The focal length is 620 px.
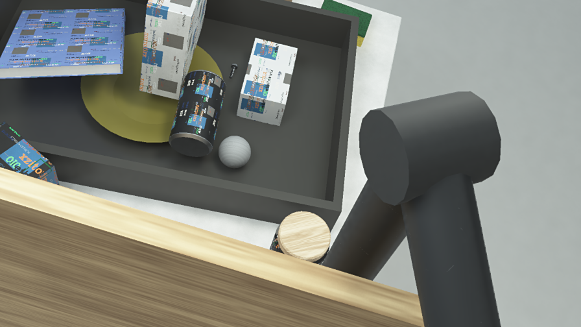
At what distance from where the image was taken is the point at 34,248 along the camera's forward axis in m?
0.433

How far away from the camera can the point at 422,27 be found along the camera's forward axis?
2.296m

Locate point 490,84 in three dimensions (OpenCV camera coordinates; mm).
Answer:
(714, -284, 2204)

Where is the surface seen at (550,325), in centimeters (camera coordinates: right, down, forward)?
(73.3, 45.7, 174.3)

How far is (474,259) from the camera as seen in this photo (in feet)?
1.115

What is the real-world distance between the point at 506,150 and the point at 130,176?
1.510m

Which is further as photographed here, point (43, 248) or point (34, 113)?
point (34, 113)

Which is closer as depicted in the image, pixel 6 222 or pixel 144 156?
pixel 6 222

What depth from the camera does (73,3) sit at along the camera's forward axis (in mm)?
1098

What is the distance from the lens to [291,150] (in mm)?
1016

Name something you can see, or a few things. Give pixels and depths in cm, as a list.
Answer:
- can (198,113): 91.2 cm
- ball (234,152): 93.9 cm
- box (266,82): 100.1 cm
- book (65,43): 93.4 cm

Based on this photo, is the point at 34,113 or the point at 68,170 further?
the point at 34,113

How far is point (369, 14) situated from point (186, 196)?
0.524m

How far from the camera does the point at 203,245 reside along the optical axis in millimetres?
384

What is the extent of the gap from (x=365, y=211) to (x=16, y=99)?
2.476 ft

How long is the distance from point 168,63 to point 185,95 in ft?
0.171

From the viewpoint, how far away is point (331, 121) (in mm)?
1061

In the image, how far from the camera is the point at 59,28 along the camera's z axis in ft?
3.241
